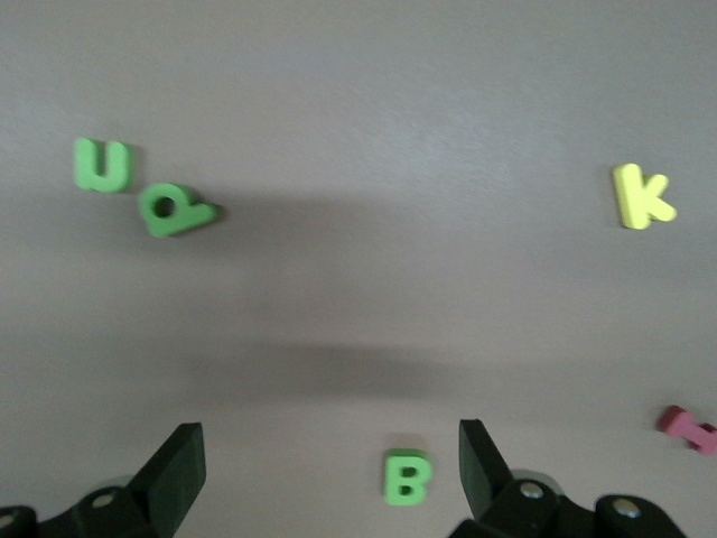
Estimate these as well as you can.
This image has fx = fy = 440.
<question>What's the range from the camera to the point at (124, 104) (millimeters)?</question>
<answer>Approximately 206mm.</answer>
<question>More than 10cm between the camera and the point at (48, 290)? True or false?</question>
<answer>True</answer>
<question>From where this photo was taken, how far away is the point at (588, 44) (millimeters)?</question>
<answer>Depth: 204mm.</answer>
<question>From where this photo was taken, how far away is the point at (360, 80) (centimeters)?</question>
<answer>Its depth is about 20.6cm.</answer>
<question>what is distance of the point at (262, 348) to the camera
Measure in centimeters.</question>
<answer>Its depth is about 23.2cm.</answer>
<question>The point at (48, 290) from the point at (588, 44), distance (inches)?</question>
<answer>It comes to 11.6in.</answer>
